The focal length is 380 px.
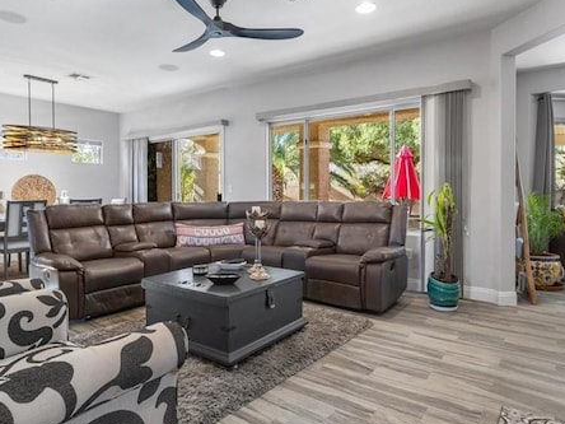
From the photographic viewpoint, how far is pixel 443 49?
421 cm

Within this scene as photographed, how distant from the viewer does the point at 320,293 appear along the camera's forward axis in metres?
3.88

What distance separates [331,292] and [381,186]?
1.74 meters

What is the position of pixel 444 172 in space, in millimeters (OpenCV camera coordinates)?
(1757, -435, 4209)

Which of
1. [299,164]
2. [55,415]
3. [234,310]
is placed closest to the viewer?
[55,415]

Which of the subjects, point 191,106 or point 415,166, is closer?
point 415,166

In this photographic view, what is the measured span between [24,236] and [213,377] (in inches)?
143

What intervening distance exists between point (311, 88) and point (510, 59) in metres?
2.31

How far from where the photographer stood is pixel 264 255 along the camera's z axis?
14.1ft

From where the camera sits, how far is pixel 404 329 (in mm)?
3270

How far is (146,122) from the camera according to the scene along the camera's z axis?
24.0 feet

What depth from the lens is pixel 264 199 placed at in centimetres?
573

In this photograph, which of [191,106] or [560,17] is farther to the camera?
[191,106]

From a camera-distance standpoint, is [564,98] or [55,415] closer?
[55,415]

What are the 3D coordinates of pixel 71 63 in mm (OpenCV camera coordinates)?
(-2664, -1883, 4599)

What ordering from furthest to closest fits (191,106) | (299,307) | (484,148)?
(191,106) > (484,148) > (299,307)

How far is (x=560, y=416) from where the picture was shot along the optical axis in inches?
80.7

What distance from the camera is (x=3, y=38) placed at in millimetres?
3810

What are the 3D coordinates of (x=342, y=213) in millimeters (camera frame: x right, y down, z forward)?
(715, 10, 4584)

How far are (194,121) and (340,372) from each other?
16.9 feet

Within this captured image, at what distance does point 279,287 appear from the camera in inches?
115

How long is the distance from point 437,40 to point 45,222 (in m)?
4.58

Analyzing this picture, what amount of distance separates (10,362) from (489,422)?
7.28 ft
